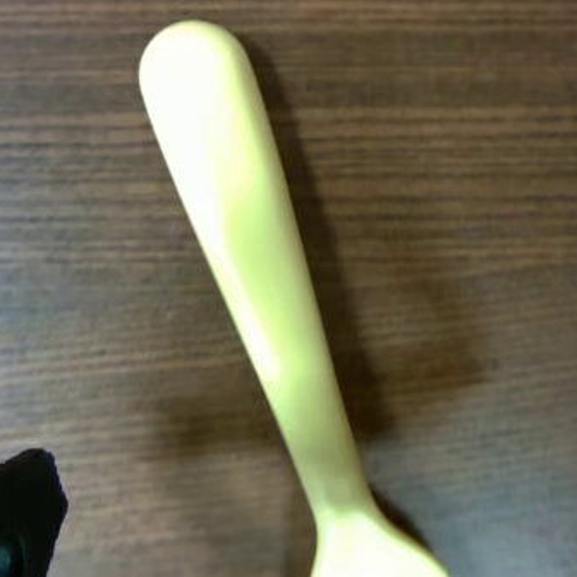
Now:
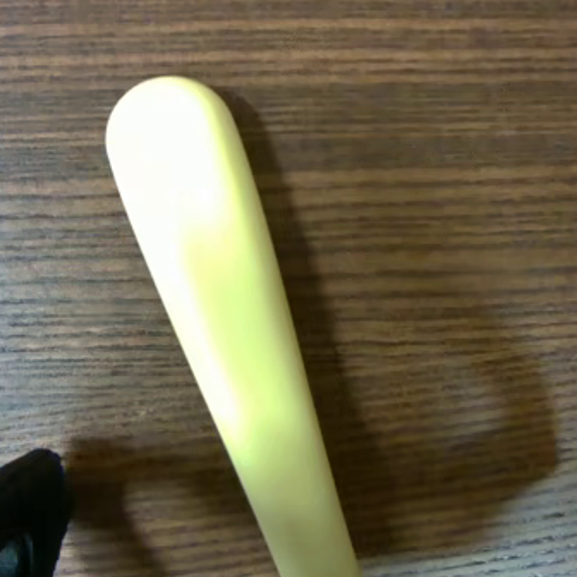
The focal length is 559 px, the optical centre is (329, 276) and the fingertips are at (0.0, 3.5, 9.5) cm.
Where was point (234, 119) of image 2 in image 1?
[251, 64]
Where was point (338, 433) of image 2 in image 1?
[339, 336]
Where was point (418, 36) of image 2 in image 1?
out of view
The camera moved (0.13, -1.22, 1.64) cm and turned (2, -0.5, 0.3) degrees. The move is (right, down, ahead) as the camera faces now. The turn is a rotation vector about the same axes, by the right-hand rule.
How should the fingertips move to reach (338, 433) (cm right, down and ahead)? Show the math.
Match in image 1: (339, 336)
Lens distortion: small
Without the rotation = (339, 336) rotated by (-2, 0.5, -0.3) degrees = (344, 356)
Disparity in y = 356 - 433 = -77 px
Pixels from centre = 356 - 276 = 80 px
Depth = (focal length · move down - pixels from centre · move ahead) / disparity = (559 · (-1.22) - 80 · 1.64) / (-77) = (-681.98 - 131.2) / (-77) = -813.18 / (-77) = 10.6 cm
Right of the camera = (x - centre x) · depth / focal length = (338 - 329) · 10.6 / 559 = 0.2 cm
Down from the camera = (y - centre y) · depth / focal length = (433 - 276) · 10.6 / 559 = 3.0 cm
Offset = (right, down, depth) - fingertips = (0.2, 3.0, 10.6) - (0.0, 3.5, 9.5) = (0.2, -0.5, 1.1) cm
Would the fingertips close on that exact spot? maybe
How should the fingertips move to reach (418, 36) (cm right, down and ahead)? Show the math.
Match in image 1: out of view, so can't triangulate
Estimated depth ≈ 10.6 cm
Right of the camera = (x - centre x) · depth / focal length = (418 - 329) · 10.6 / 559 = 1.7 cm
Down from the camera = (y - centre y) · depth / focal length = (36 - 276) · 10.6 / 559 = -4.6 cm
Offset = (right, down, depth) - fingertips = (1.7, -4.6, 10.6) - (0.0, 3.5, 9.5) = (1.7, -8.1, 1.1) cm
Would the fingertips close on that exact spot? no
